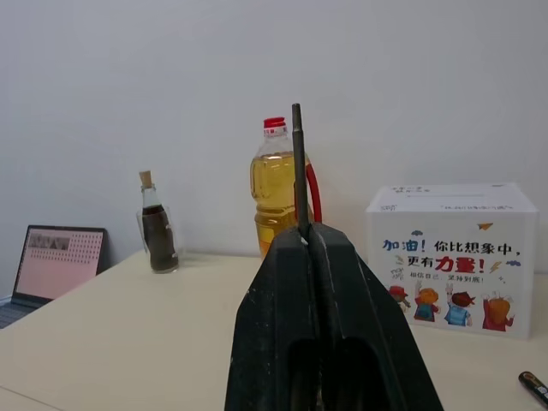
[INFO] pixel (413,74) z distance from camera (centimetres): 49
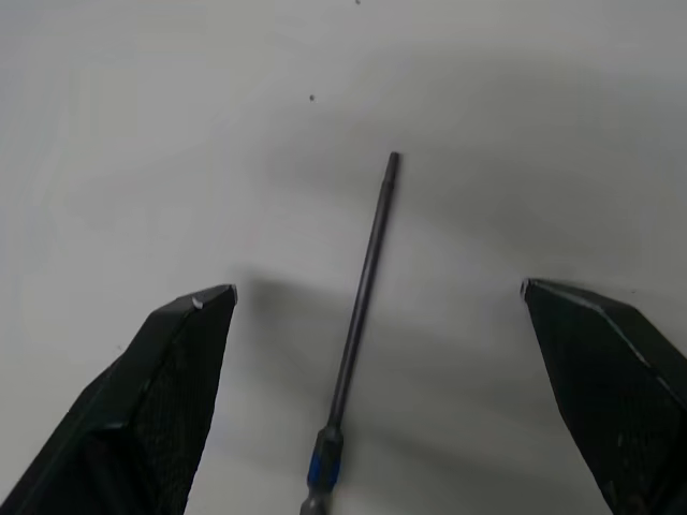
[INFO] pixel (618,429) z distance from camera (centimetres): 7
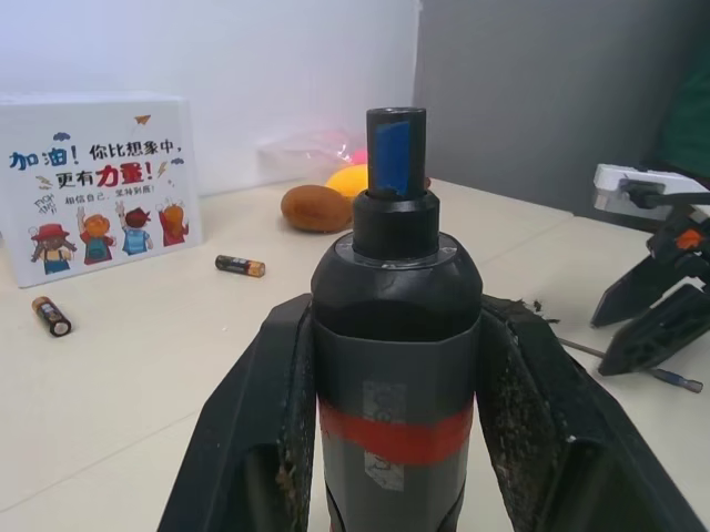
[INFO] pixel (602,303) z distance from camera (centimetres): 31
